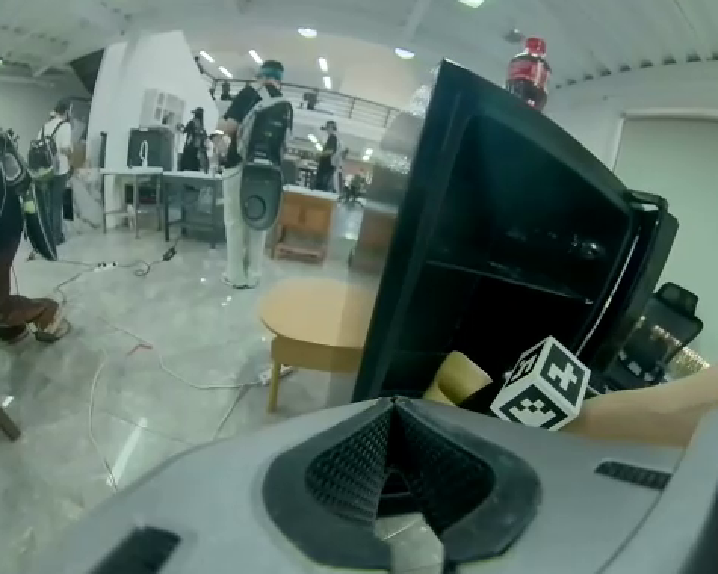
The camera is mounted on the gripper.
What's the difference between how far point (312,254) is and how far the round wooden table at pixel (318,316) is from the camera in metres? 1.565
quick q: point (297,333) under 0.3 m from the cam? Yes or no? No
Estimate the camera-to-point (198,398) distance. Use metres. 0.856
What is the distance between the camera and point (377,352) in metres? 0.235
